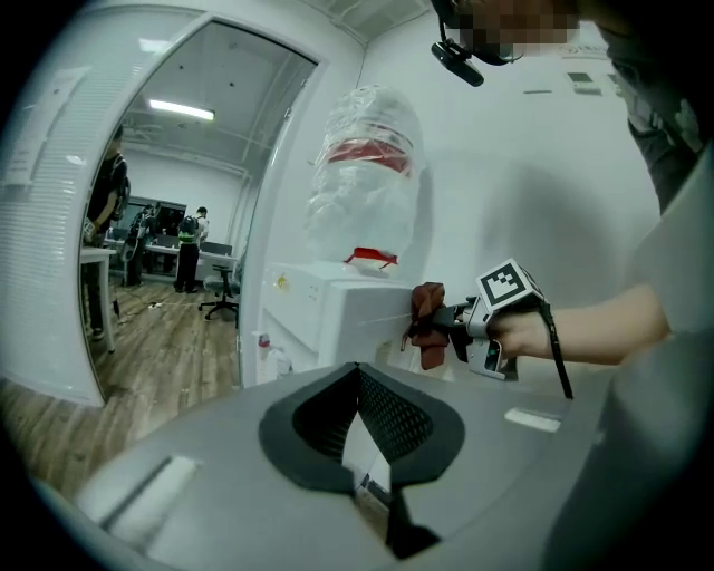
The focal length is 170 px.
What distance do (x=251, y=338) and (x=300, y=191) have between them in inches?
30.16

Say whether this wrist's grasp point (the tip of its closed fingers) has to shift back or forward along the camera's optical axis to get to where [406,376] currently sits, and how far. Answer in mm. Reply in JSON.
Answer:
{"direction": "back", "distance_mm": 22}

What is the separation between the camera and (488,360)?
7.33 inches

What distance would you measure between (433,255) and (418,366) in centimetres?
27.6

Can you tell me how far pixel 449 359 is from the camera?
33.5cm

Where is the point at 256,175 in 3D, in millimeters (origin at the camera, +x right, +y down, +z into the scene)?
(-2149, -2317, 2890)

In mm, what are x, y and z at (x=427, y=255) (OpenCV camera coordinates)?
(173, -70, 391)

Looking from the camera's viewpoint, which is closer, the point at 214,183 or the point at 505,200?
the point at 505,200

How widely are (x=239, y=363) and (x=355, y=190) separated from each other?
0.973 meters

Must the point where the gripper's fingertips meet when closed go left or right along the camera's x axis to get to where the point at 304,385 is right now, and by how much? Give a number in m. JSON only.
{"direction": "left", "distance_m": 0.035}

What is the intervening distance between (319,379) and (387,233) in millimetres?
286

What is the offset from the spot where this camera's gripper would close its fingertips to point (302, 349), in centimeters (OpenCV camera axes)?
(-8.9, 4.4, 12.5)

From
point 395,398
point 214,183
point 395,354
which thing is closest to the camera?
point 395,398

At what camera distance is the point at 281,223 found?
73.3 centimetres

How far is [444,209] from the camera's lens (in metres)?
0.363

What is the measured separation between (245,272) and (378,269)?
2.200 feet

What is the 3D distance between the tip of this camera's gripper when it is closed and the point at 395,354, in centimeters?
23.0

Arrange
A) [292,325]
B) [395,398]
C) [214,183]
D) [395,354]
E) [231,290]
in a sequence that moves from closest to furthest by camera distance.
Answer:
[395,398]
[292,325]
[395,354]
[231,290]
[214,183]

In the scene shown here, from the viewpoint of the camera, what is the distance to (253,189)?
293.2cm

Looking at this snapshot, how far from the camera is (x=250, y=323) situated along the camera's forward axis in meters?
0.722

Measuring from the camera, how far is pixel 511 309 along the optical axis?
17.9cm

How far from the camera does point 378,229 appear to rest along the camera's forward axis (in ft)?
0.999

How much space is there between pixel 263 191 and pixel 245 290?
48.0cm

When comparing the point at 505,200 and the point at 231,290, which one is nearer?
the point at 505,200

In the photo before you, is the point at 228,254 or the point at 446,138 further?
the point at 228,254

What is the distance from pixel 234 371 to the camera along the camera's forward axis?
93.4 centimetres

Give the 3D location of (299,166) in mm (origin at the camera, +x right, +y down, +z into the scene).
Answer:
(-289, -592, 720)
